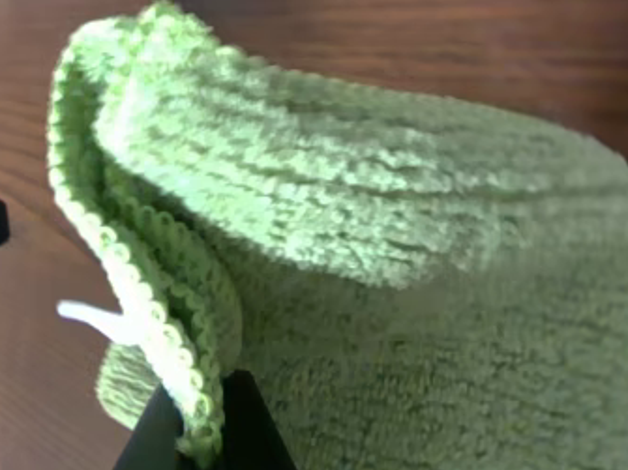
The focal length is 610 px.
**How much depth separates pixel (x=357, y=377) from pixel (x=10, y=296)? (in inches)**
~7 inches.

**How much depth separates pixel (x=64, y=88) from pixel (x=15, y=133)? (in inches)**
~8 inches.

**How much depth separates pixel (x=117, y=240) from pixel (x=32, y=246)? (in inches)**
~8 inches.

